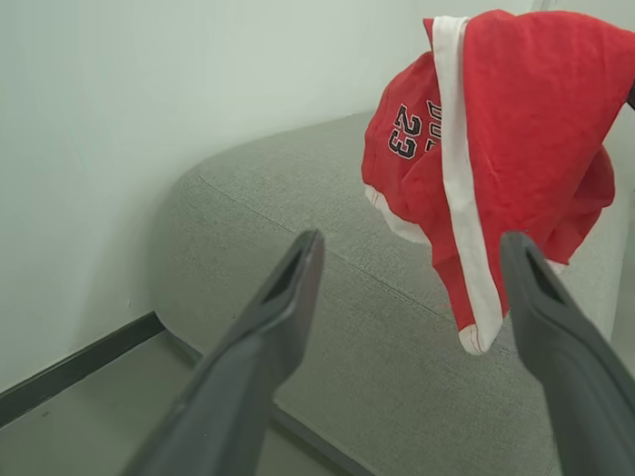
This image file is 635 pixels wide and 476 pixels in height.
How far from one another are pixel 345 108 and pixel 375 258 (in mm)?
516

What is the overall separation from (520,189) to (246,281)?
0.343 m

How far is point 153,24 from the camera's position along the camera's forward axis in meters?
0.521

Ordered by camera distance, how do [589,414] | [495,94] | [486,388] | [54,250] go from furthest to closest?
[54,250], [486,388], [495,94], [589,414]

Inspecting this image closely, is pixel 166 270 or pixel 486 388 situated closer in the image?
pixel 486 388

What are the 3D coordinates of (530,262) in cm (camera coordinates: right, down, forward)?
(4.8, 0.5, 9.1)

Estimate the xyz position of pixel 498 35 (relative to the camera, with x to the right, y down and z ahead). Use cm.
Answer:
(10.8, -12.4, 24.6)

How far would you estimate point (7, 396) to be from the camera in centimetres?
60.8

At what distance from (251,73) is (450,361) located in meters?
0.493

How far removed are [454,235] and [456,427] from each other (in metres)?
0.240

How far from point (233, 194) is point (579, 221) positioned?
388 mm

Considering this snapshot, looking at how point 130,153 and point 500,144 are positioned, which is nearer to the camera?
point 500,144

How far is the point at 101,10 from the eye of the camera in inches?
18.72

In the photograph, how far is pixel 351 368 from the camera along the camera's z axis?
18.38 inches

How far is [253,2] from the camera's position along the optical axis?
60.5cm

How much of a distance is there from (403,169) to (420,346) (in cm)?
19.7

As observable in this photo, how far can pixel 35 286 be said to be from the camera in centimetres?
57.3

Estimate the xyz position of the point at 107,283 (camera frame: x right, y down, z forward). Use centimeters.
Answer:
(-27.6, 6.1, 65.5)

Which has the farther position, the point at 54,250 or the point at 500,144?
the point at 54,250

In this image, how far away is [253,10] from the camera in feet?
2.008

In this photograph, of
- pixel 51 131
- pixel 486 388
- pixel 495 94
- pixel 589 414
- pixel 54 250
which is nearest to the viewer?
pixel 589 414

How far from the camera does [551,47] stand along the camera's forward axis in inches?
9.27

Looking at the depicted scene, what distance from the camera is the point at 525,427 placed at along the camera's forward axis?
38.3 cm
